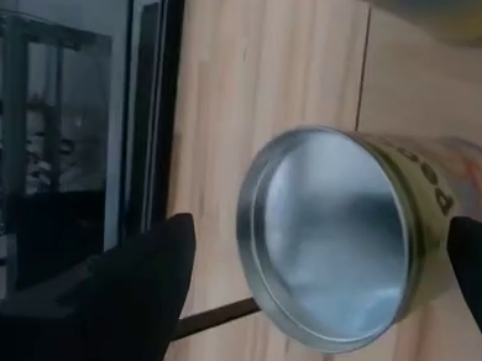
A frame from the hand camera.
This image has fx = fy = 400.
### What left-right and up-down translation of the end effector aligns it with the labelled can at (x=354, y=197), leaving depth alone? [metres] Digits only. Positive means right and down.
0.006, -0.012

